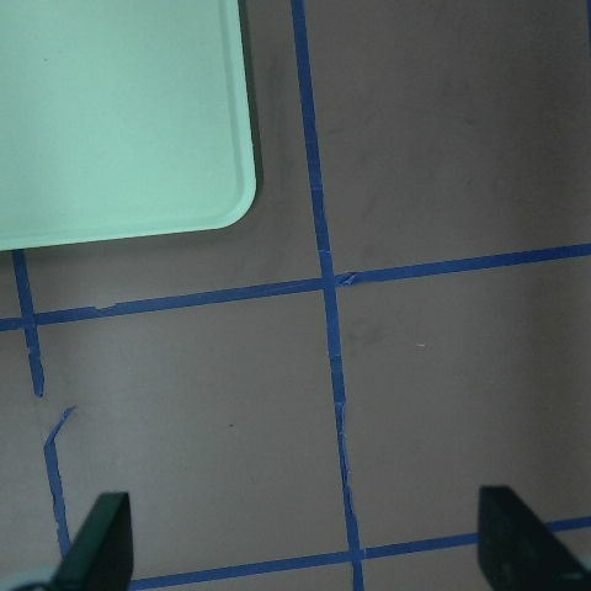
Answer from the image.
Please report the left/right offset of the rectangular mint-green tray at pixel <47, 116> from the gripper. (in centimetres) left by 17.7 centimetres
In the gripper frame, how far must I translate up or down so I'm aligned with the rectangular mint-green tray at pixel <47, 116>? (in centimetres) up by 16.7 centimetres
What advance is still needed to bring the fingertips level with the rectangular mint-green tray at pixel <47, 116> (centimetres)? about 29.6 centimetres
